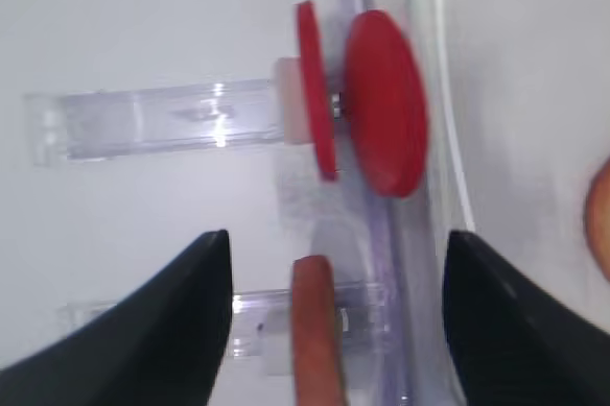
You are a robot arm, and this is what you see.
Counting only the direction the gripper points, the tomato slices @ column 385, row 104 is ahead of the jaw tips by 0.086 meters.
For a straight-on approach to the tomato slices @ column 385, row 104, shift the end effector 0.020 meters to the right and 0.008 meters up.
